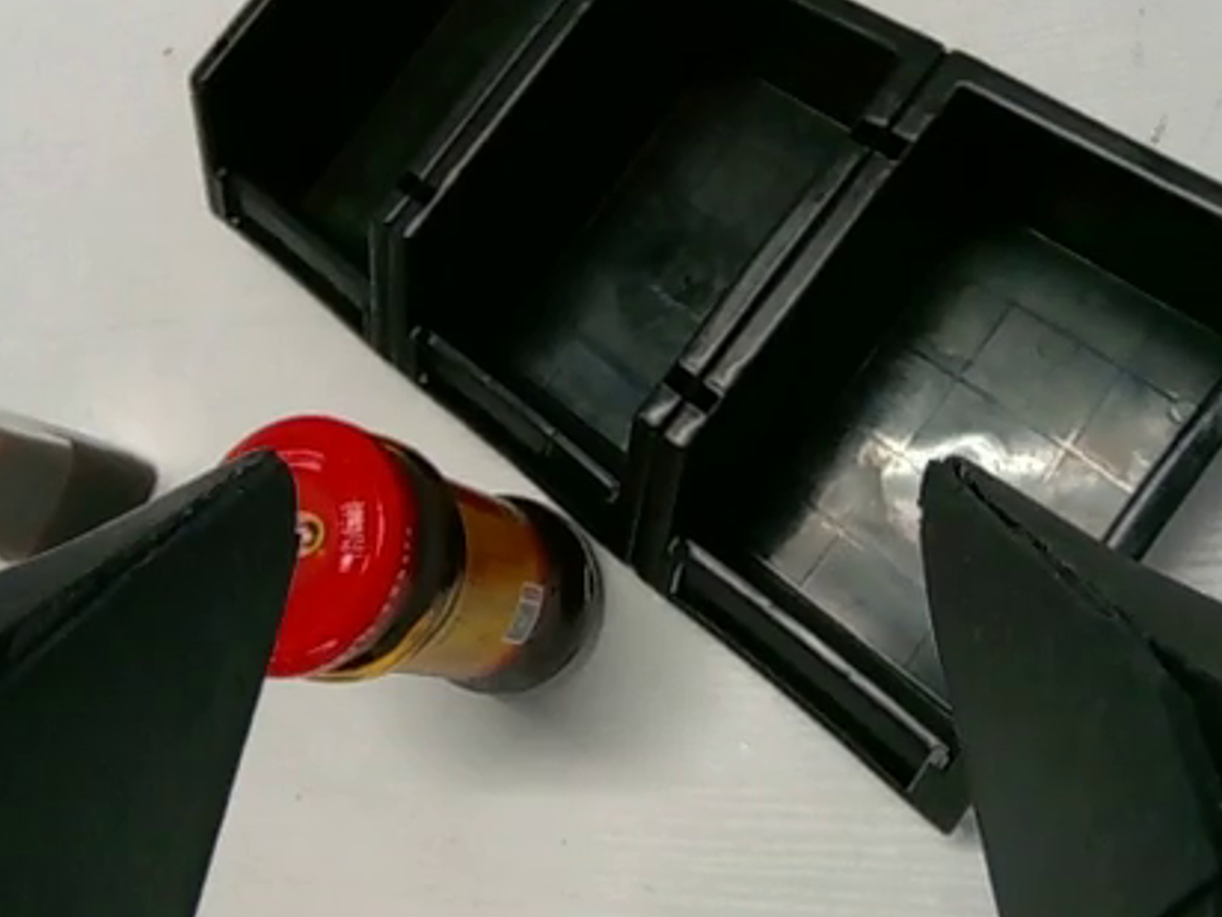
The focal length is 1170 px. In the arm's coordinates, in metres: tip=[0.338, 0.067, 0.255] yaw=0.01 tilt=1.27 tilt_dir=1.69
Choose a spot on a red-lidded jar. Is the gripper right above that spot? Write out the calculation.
Red-lidded jar: pixel (422, 577)
Spot straight below the gripper: (898, 659)
Offset right in the picture ≈ -0.100 m
Offset up in the picture ≈ 0.012 m
Picture right, in the arm's axes = (cos(yaw), sin(yaw)) = (cos(0.01), sin(0.01)) = (1.000, 0.010)
Picture up, in the arm's axes = (-sin(yaw), cos(yaw)) = (-0.010, 1.000)
Move = offset right × picture right + offset up × picture up = -0.100 × (1.000, 0.010) + 0.012 × (-0.010, 1.000) = (-0.100, 0.011) m
Target = tip + move = (0.338, 0.067) + (-0.100, 0.011) = (0.238, 0.078) m
Distance to move = √((-0.100)² + 0.011²) = 0.101 m
Lined up (within 0.02 m)? 0.101 ≥ 0.02, so no
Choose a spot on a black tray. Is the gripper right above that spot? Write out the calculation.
Black tray: pixel (659, 304)
Spot straight below the gripper: (898, 659)
Offset right in the picture ≈ -0.079 m
Offset up in the picture ≈ 0.129 m
Picture right, in the arm's axes = (cos(yaw), sin(yaw)) = (cos(0.01), sin(0.01)) = (1.000, 0.010)
Picture up, in the arm's axes = (-sin(yaw), cos(yaw)) = (-0.010, 1.000)
Move = offset right × picture right + offset up × picture up = -0.079 × (1.000, 0.010) + 0.129 × (-0.010, 1.000) = (-0.080, 0.128) m
Target = tip + move = (0.338, 0.067) + (-0.080, 0.128) = (0.258, 0.195) m
Distance to move = √((-0.080)² + 0.128²) = 0.151 m
Lined up (within 0.02 m)? 0.151 ≥ 0.02, so no
